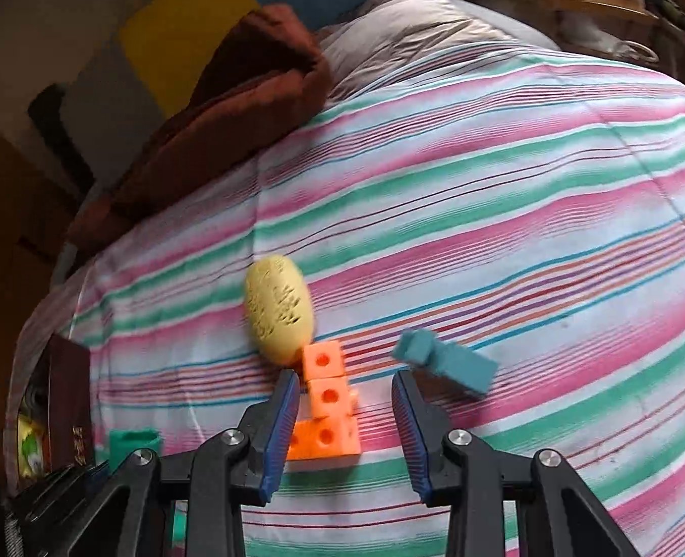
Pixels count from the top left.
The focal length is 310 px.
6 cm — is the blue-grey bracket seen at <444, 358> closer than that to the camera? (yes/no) No.
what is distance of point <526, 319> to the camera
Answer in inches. 5.6 in.
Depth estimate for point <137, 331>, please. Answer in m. 0.249 m.
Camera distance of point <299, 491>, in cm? 13.9 cm.
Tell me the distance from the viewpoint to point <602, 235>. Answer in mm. 143 mm.
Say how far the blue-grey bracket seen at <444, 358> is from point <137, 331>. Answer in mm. 272 mm.
